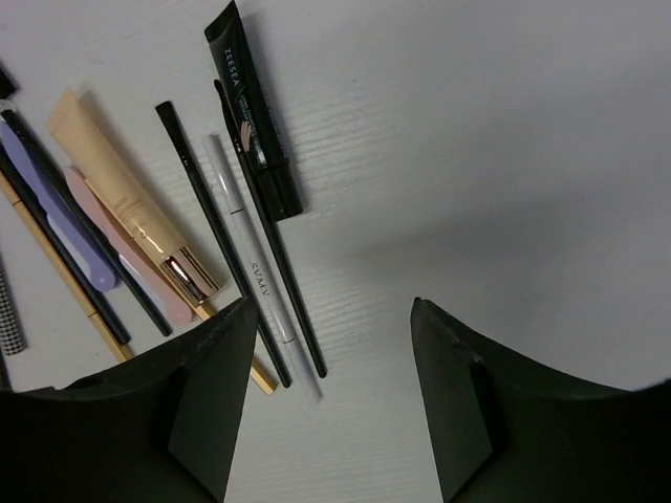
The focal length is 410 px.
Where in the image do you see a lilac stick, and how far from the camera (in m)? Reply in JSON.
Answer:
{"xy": [52, 200], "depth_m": 0.221}

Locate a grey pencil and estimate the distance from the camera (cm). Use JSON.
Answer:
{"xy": [253, 263], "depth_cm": 21.3}

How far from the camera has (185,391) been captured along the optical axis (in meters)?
0.085

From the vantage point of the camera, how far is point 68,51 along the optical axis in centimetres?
20.7

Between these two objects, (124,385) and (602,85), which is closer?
(124,385)

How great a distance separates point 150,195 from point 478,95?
170 millimetres

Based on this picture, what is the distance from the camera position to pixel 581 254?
19.3 centimetres

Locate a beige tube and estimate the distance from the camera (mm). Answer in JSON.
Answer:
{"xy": [121, 193], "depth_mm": 204}

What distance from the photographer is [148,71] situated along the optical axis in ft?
0.668

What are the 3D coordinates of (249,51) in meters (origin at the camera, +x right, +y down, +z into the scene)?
(-0.037, -0.087, 0.181)

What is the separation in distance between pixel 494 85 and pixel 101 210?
20.6 centimetres

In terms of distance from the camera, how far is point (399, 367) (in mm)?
218

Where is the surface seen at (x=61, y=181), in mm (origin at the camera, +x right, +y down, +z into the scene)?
(-146, -37, 221)

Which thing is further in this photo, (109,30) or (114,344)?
(114,344)

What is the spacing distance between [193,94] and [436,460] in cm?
18.9

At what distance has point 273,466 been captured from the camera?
0.242 meters

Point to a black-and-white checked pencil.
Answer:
[12, 320]

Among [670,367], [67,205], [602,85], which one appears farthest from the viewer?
[67,205]

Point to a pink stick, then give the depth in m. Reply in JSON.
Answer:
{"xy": [127, 246], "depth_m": 0.221}

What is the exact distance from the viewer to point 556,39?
176 millimetres

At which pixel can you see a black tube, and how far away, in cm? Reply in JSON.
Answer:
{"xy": [254, 116], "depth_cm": 18.2}

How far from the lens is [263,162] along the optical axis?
0.187 m

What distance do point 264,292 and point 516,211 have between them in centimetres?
13.0
